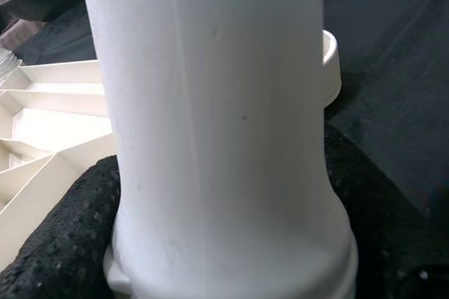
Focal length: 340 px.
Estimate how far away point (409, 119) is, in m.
0.185
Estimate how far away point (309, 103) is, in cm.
6.0
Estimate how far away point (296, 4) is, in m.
0.056
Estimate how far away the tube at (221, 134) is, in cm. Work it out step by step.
Physical size: about 3.7 cm
Endpoints: (117, 144), (323, 125)
Size in pixels = sqrt((323 - 117)^2 + (144 - 125)^2) = 207 px
Depth = focal length * physical size / size in pixels = 340 * 3.7 / 207 = 6.1 cm
